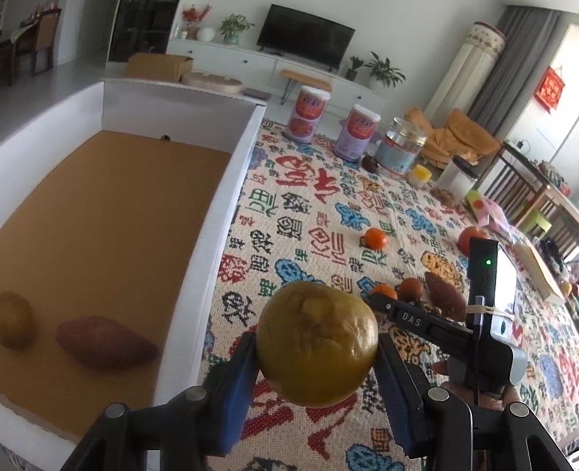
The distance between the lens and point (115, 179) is 13.4 in.
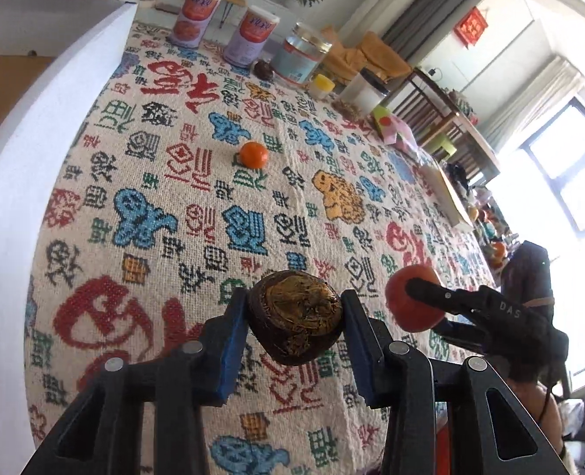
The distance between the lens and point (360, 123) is 23.8 in.
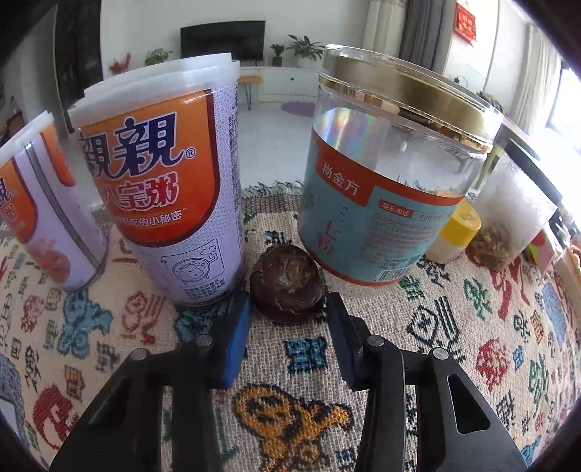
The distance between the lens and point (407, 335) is 4.7 in.
